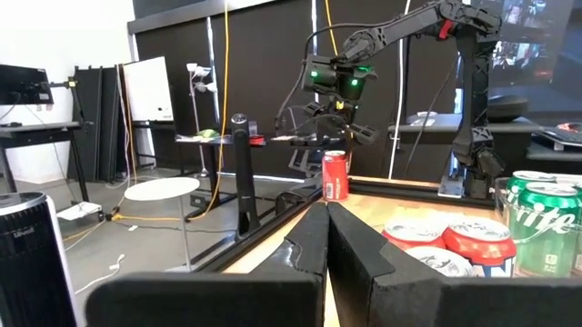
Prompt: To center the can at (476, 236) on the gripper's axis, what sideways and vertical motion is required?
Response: 16.6 centimetres right, then 10.5 centimetres down.

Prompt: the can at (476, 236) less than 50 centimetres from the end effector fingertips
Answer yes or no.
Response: Yes.

